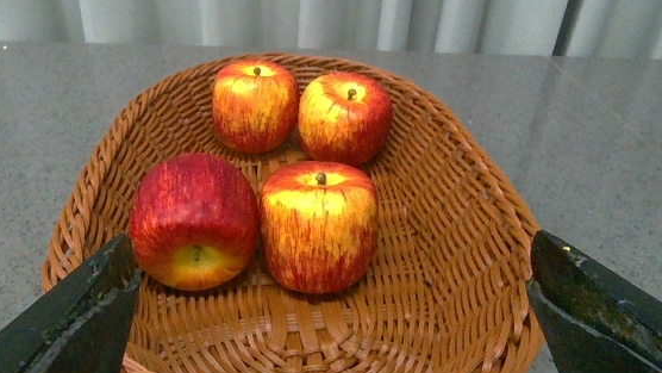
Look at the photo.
How far left/right must the TCP travel to sit in line with the red apple at column 255, row 93?
2.7 cm left.
How much does the wrist need to advance for the fingertips to be even with the red apple at column 255, row 93?
24.9 cm.
